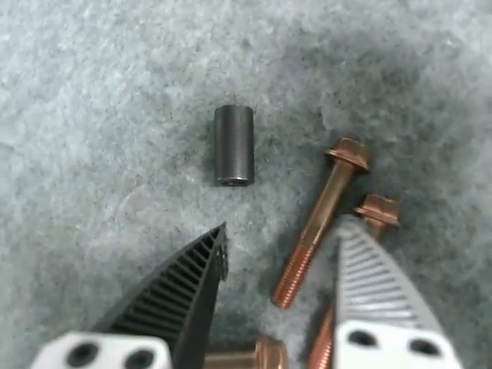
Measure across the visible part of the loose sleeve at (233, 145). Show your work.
True span ≈ 1.7 cm
Edge pixels: (215, 145), (254, 145)
Apparent span = 254 - 215 = 39 px
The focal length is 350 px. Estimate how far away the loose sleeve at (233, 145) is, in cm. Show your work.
Distance = focal length * true span / apparent span = 350 * 1.7 / 39 = 15.3 cm
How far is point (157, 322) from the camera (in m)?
0.085
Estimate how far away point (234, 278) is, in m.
0.148
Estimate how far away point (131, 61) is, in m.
0.180
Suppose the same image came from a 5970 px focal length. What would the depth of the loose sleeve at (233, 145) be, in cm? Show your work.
Distance = focal length * true span / apparent span = 5970 * 1.7 / 39 = 260.2 cm
